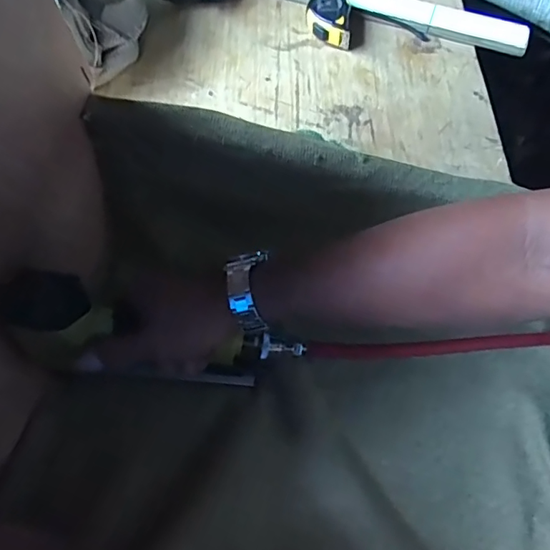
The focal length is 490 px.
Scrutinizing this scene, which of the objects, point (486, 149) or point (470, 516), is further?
point (486, 149)

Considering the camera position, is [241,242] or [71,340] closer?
[71,340]

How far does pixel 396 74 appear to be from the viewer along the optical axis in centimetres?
70.9

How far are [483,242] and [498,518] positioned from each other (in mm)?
280

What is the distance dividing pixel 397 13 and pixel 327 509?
2.398 feet

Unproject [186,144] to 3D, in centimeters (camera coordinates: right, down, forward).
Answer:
(-8.3, -12.4, 46.0)

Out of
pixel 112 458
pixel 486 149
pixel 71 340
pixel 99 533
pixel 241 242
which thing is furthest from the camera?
pixel 486 149

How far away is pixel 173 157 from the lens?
18.60 inches

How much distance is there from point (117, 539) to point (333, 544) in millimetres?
178

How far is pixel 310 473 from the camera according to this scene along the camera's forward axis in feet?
1.546

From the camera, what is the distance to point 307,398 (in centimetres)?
49.2

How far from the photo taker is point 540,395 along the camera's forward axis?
0.475 m

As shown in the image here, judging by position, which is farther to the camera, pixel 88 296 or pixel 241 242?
pixel 241 242

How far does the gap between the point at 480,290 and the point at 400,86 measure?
47.8 cm

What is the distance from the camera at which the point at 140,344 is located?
40.9cm

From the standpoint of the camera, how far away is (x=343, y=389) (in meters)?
0.494

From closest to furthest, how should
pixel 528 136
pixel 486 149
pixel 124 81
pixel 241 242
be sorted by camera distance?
1. pixel 241 242
2. pixel 486 149
3. pixel 124 81
4. pixel 528 136

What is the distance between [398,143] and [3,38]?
0.483m

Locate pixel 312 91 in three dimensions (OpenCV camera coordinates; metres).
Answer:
(0.056, -0.273, 0.701)

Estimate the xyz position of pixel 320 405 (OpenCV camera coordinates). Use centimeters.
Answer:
(4.6, 12.7, 49.1)

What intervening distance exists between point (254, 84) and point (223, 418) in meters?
0.475

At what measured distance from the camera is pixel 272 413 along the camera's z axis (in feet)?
1.608

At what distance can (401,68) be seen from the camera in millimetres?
711
